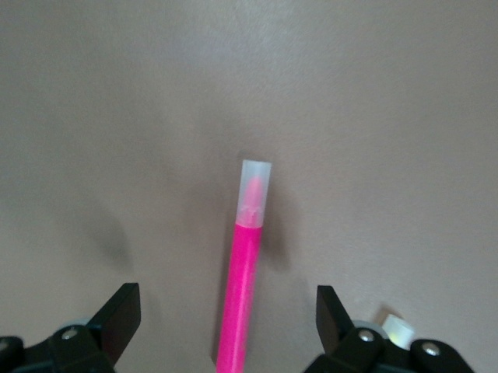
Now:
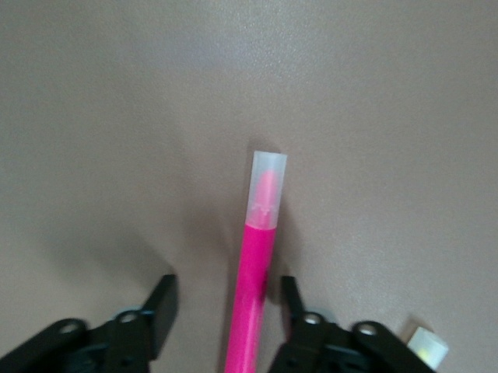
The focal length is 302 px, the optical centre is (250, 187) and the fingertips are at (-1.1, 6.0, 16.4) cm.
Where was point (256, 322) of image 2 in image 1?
[245, 310]
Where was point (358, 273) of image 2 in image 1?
[336, 266]
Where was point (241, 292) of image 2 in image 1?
[232, 282]
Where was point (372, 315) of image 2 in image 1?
[348, 304]
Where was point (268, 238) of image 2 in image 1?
[255, 235]
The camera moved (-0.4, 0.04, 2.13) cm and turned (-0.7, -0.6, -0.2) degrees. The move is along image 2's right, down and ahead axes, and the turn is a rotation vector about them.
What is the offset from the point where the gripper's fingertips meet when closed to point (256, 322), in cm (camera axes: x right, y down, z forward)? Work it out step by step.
In image 1: (245, 310)
Lens distortion: small
Corrected for the turn = (245, 310) rotated by (0.7, 0.6, 0.2) degrees = (248, 306)
Parallax in y = 306 - 322 = -16 px
Pixels from centre = 306 - 187 = 119 px
Depth = (focal length * move down - pixels from centre * move ahead) / parallax = (302 * 0.04 - 119 * 2.13) / (-16) = (12.08 - 253.47) / (-16) = -241.39 / (-16) = 15.1 cm
Right of the camera = (x - centre x) * depth / focal length = (256 - 250) * 15.1 / 302 = 0.3 cm
Down from the camera = (y - centre y) * depth / focal length = (322 - 187) * 15.1 / 302 = 6.8 cm
Offset = (right, down, depth) - fingertips = (0.3, 6.8, 15.1) - (-1.1, 6.0, 16.4) = (1.4, 0.8, -1.3) cm
Is that point where the fingertips would close? yes
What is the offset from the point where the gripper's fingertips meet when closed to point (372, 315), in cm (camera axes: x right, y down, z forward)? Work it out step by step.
In image 1: (348, 304)
Lens distortion: small
Corrected for the turn = (348, 304) rotated by (0.7, 0.6, 0.2) degrees = (351, 301)
Parallax in x = 351 - 372 = -21 px
Pixels from centre = 351 - 250 = 101 px
Depth = (focal length * move right - pixels from centre * move ahead) / parallax = (302 * (-0.4) - 101 * 2.13) / (-21) = (-120.8 - 215.13) / (-21) = -335.93 / (-21) = 16.0 cm
Right of the camera = (x - centre x) * depth / focal length = (372 - 250) * 16.0 / 302 = 6.5 cm
Down from the camera = (y - centre y) * depth / focal length = (315 - 187) * 16.0 / 302 = 6.8 cm
Offset = (right, down, depth) - fingertips = (6.5, 6.8, 16.0) - (-1.1, 6.0, 16.4) = (7.6, 0.8, -0.4) cm
Is that point where the fingertips would close? no
